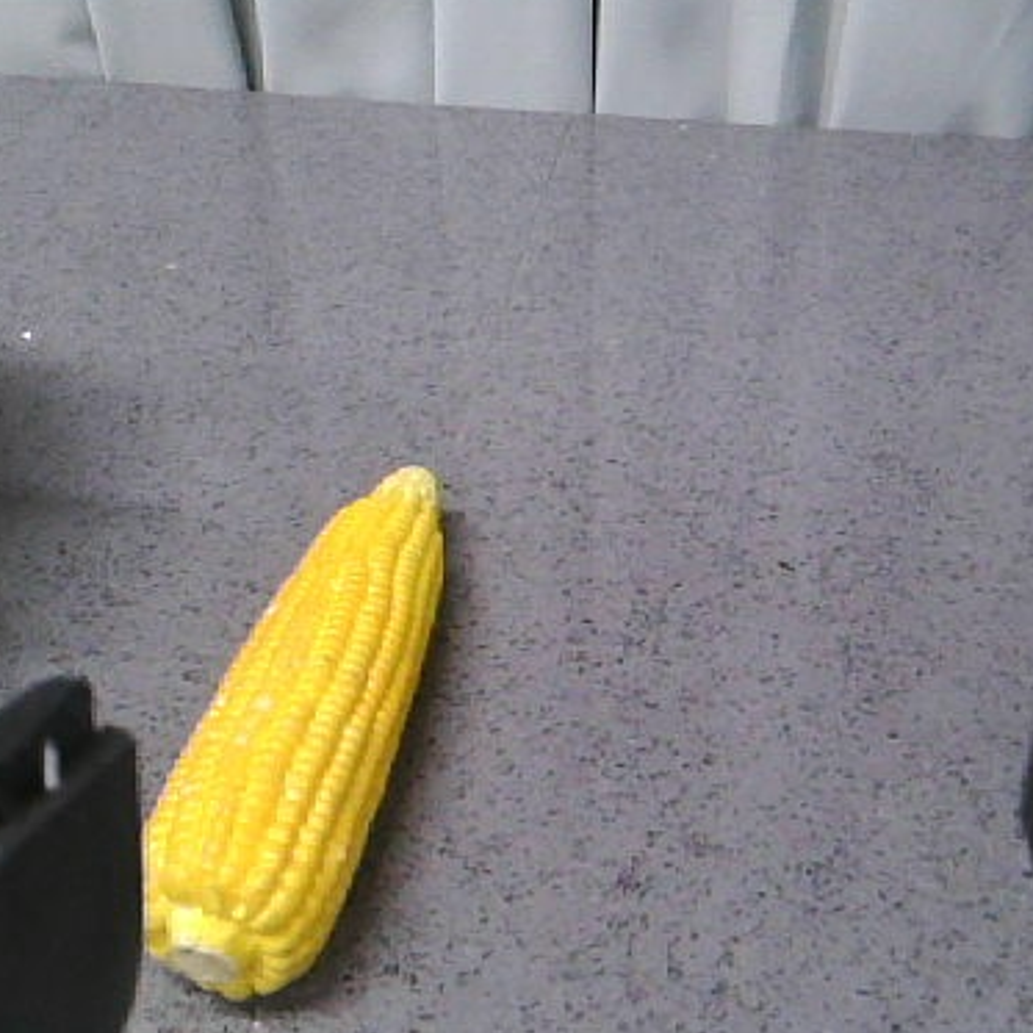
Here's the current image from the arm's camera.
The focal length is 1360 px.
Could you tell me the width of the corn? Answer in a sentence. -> The corn is roughly 48 mm across.
